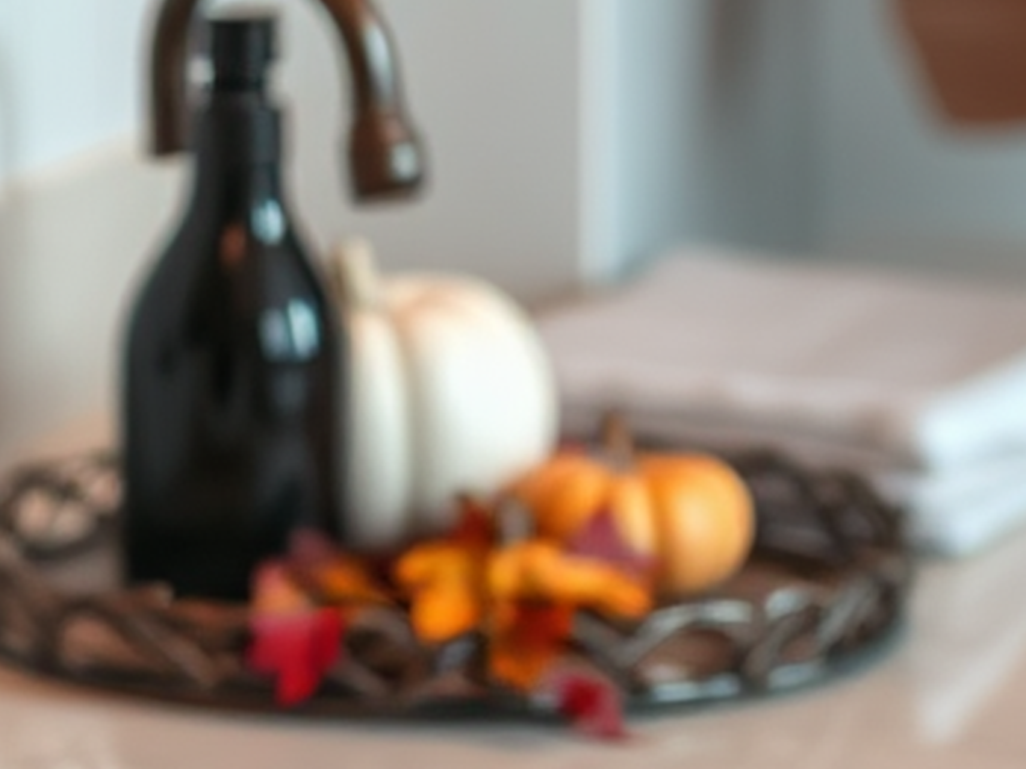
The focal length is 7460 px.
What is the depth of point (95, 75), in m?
3.220
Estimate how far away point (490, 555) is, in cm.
275.4
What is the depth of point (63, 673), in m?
2.742
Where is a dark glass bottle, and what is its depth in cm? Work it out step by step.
Location: (231, 355)
Edges: (216, 599), (252, 10)
Size in pixels = sqrt((252 - 216)^2 + (599 - 10)^2) = 590 px
Physical size ≈ 22.3 cm
Distance = focal length * physical size / size in pixels = 7460 * 22.3 / 590 = 282.0 cm
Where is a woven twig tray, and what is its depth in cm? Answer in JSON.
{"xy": [384, 661], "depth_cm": 271.5}
